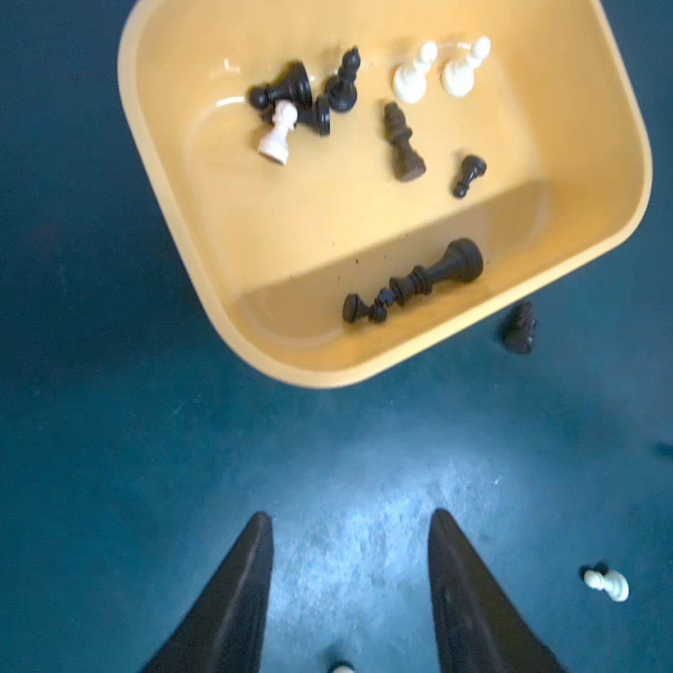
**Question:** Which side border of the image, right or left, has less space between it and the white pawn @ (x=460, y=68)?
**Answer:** right

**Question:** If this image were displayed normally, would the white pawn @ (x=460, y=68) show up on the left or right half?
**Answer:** right

